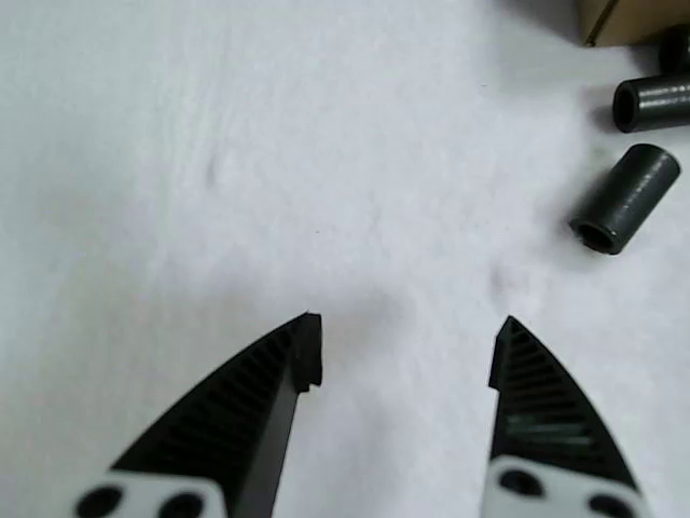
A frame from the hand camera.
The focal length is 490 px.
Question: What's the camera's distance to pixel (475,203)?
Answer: Approx. 171 mm.

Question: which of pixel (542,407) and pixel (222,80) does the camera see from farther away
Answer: Pixel (222,80).

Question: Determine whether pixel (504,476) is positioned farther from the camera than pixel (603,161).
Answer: No.

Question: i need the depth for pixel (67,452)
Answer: Approx. 157 mm.

